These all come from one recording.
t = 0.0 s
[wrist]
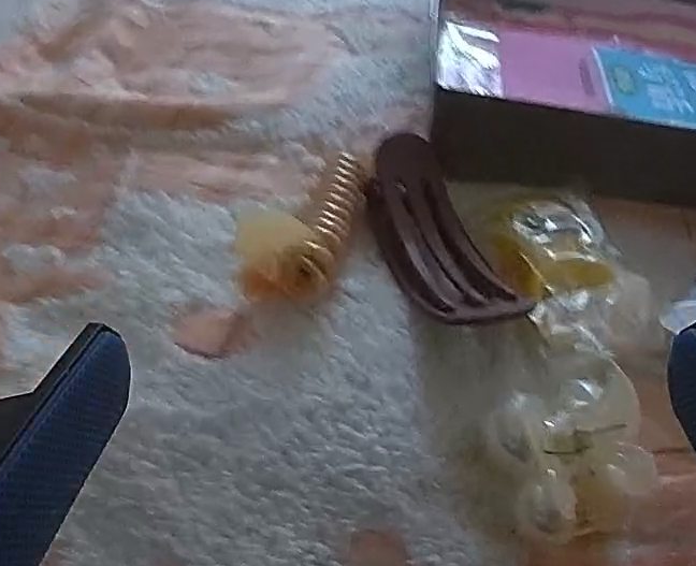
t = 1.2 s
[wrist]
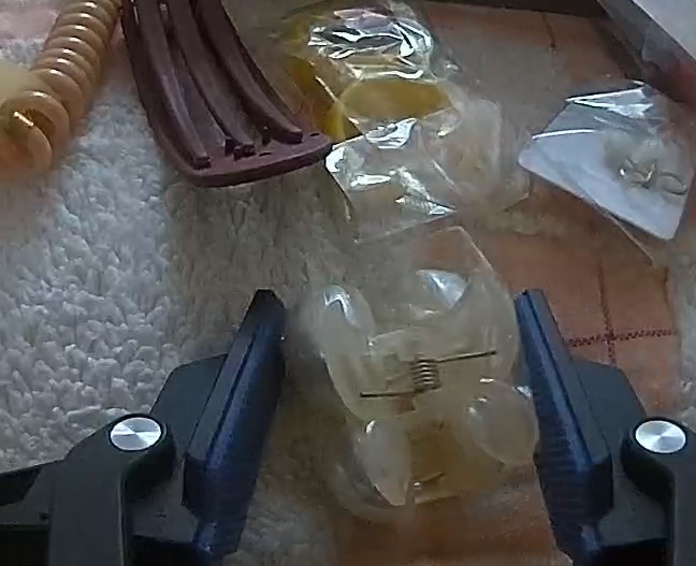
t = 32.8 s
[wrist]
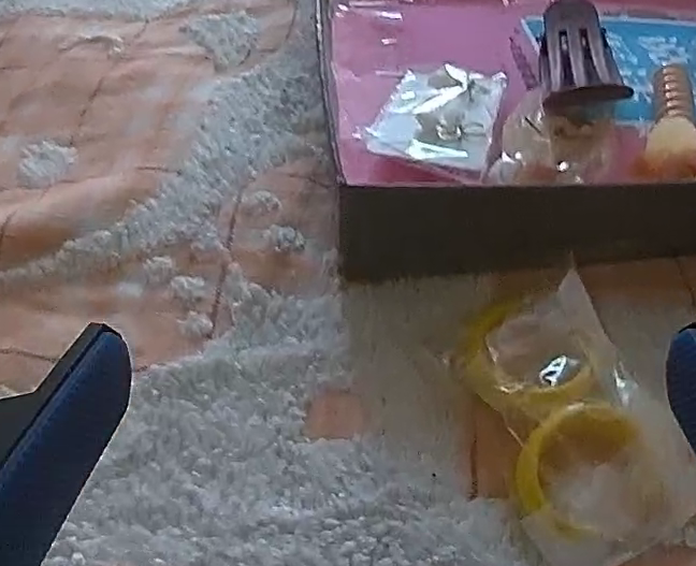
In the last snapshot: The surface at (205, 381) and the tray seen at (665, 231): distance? 14.6 centimetres
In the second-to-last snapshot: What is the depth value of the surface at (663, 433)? 7.7 centimetres
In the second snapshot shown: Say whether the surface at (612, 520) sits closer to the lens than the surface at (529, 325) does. yes
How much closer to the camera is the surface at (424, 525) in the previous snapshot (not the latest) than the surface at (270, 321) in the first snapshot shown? 9.1 centimetres
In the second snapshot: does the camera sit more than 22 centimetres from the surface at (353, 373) no
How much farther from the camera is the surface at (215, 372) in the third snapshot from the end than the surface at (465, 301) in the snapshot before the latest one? 8.0 centimetres
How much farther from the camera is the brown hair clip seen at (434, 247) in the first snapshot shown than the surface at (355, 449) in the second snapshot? 12.1 centimetres
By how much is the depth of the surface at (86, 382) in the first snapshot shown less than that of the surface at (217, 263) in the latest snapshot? 10.4 centimetres
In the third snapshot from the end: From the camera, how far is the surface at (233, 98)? 30.2 centimetres
